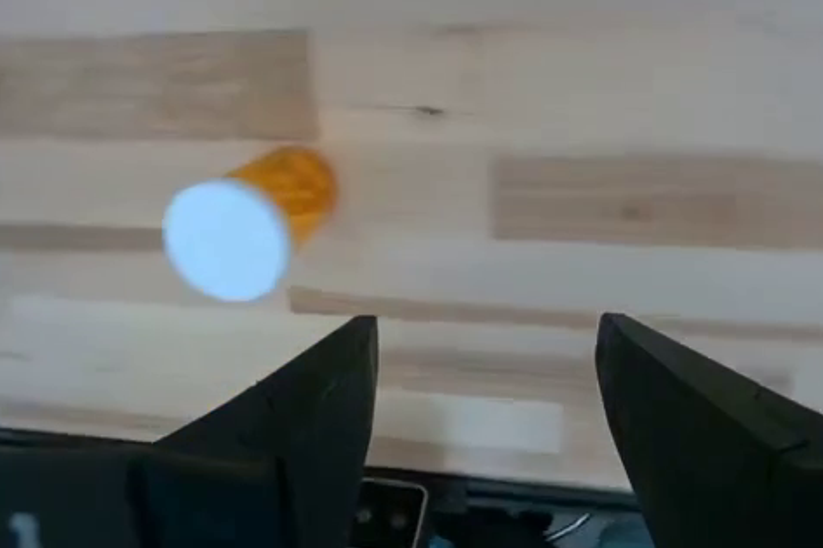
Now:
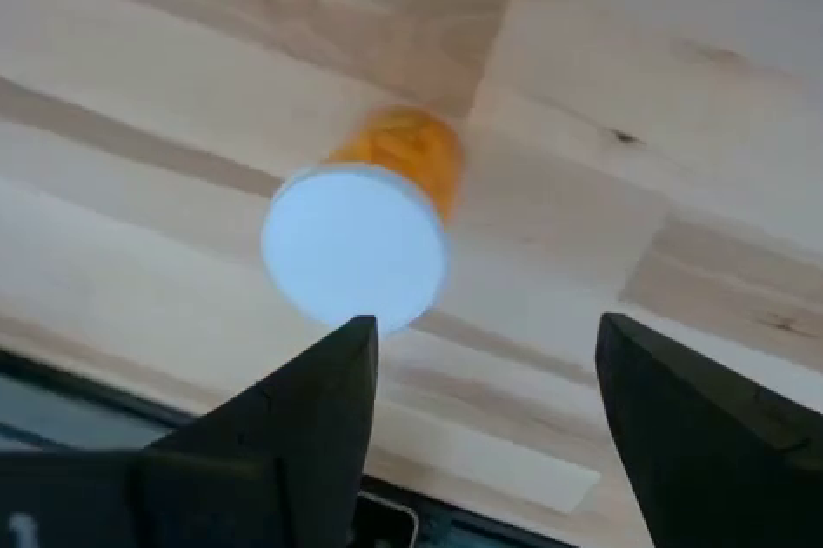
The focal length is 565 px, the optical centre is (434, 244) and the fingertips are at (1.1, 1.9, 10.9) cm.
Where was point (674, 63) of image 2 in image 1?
[436, 46]
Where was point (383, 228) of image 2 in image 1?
[233, 217]
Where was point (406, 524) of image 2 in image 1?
[417, 499]
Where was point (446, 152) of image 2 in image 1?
[314, 167]
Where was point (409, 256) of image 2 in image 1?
[256, 231]
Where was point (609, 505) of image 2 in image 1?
[587, 433]
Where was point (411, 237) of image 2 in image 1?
[254, 221]
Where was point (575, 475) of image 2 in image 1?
[543, 412]
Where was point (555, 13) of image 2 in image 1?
[342, 45]
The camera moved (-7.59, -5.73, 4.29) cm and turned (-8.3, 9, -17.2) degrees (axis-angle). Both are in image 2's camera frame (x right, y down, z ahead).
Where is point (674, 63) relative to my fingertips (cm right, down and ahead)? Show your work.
Match in image 1: (436, 46)
Lens distortion: small
Corrected for the turn = (436, 46) rotated by (8.3, -9, 17.2) degrees = (421, -55)
Shift in x = 421 − 674 = -253 px
Pixels from centre = 421 − 434 = -13 px
Depth = (focal length × move right − pixels from centre × move ahead) / shift = (565 × (-7.59) − (-13) × 4.29) / (-253) = (-4288.35 − (-55.77)) / (-253) = -4232.58 / (-253) = 16.7 cm
Right of the camera = (x − centre x) × depth / focal length = (674 − 434) × 16.7 / 565 = 7.1 cm
Down from the camera = (y − centre y) × depth / focal length = (63 − 244) × 16.7 / 565 = -5.3 cm
Offset = (right, down, depth) − fingertips = (7.1, -5.3, 16.7) − (1.1, 1.9, 10.9) = (6.0, -7.2, 5.8) cm
Between the fingers? no
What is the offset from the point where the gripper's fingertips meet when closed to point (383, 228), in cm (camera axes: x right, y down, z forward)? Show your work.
Match in image 1: (233, 217)
Lens distortion: small
Corrected for the turn = (233, 217) rotated by (8.3, -9, 17.2) degrees = (153, 51)
Shift in x = 153 − 383 = -230 px
Pixels from centre = 153 − 434 = -281 px
Depth = (focal length × move right − pixels from centre × move ahead) / shift = (565 × (-7.59) − (-281) × 4.29) / (-230) = (-4288.35 − (-1205.49)) / (-230) = -3082.86 / (-230) = 13.4 cm
Right of the camera = (x − centre x) × depth / focal length = (383 − 434) × 13.4 / 565 = -1.2 cm
Down from the camera = (y − centre y) × depth / focal length = (228 − 244) × 13.4 / 565 = -0.4 cm
Offset = (right, down, depth) − fingertips = (-1.2, -0.4, 13.4) − (1.1, 1.9, 10.9) = (-2.3, -2.3, 2.5) cm
Between the fingers? no
